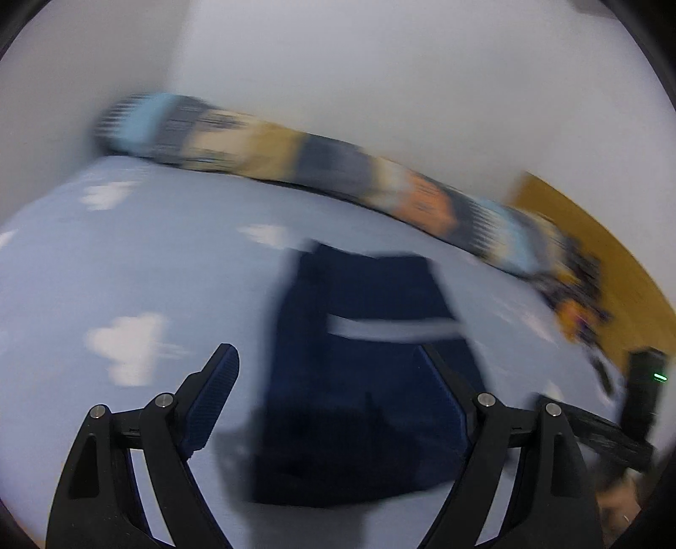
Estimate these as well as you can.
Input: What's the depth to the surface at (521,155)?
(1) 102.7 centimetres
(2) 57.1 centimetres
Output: (1) 102.7 centimetres
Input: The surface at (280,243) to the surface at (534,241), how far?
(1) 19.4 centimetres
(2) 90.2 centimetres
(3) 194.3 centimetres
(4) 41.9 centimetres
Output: (2) 90.2 centimetres
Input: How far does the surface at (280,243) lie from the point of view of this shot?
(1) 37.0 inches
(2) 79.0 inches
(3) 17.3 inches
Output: (3) 17.3 inches
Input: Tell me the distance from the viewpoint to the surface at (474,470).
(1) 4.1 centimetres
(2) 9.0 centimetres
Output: (1) 4.1 centimetres
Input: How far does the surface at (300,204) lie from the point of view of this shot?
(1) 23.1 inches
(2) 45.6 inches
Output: (1) 23.1 inches
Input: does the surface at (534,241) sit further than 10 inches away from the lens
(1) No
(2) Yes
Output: (2) Yes
